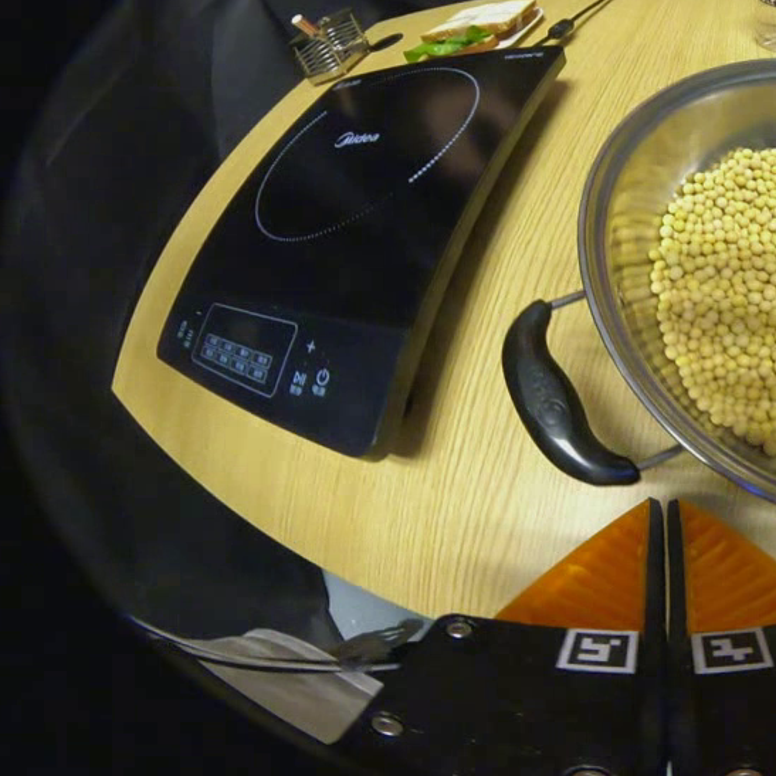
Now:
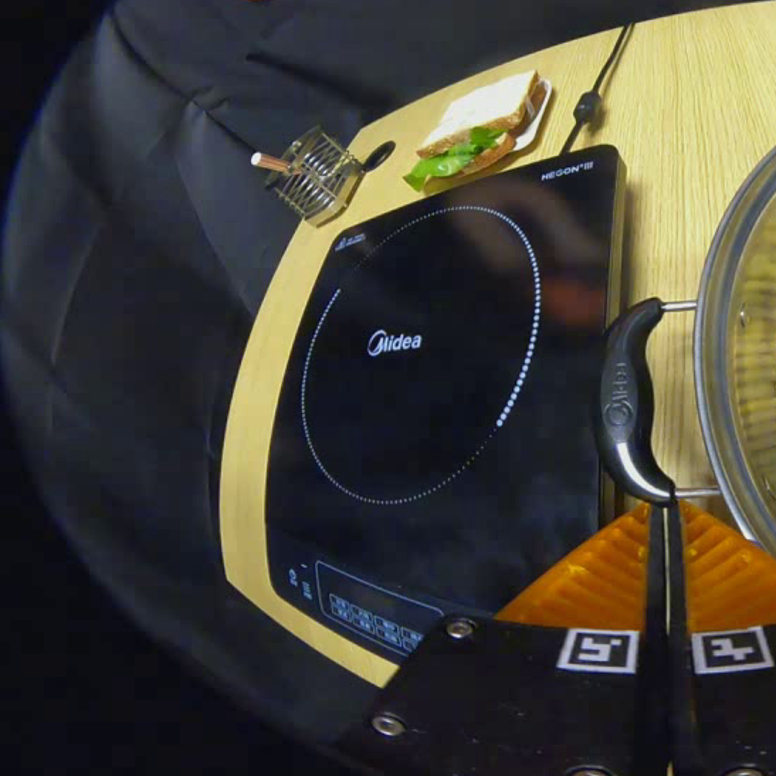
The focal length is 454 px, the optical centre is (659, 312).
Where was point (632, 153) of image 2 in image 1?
[578, 63]
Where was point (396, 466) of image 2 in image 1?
[319, 214]
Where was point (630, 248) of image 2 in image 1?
[546, 121]
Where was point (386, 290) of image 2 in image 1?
[362, 112]
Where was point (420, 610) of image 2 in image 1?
[282, 324]
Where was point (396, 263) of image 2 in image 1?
[378, 96]
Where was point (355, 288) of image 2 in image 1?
[338, 112]
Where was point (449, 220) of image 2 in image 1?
[427, 77]
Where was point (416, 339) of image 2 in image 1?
[374, 136]
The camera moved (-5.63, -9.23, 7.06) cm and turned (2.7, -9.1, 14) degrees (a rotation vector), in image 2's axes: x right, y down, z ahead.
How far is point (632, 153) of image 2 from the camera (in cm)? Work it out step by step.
Same point in image 1: (578, 63)
Lens distortion: too large to triangulate
Depth ≈ 32.1 cm
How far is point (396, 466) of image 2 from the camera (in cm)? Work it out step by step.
Same point in image 1: (319, 214)
Lens distortion: too large to triangulate
Depth ≈ 18.0 cm
